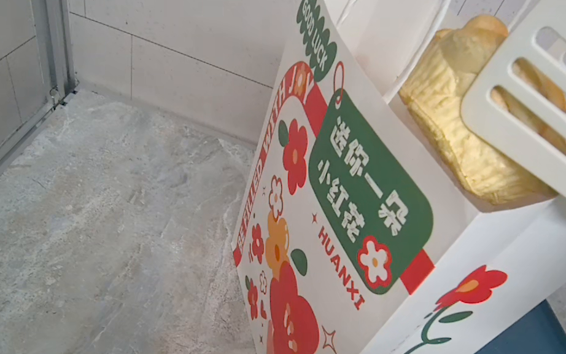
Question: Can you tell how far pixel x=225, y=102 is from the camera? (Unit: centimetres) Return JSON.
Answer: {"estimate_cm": 60.4}

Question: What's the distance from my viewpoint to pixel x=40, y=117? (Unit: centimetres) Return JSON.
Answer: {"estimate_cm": 56.5}

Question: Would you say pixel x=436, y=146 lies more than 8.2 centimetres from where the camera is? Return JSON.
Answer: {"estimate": true}

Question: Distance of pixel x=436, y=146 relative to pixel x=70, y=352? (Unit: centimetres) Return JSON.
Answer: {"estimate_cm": 31.3}

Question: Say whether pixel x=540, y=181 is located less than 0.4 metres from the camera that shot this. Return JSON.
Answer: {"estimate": true}

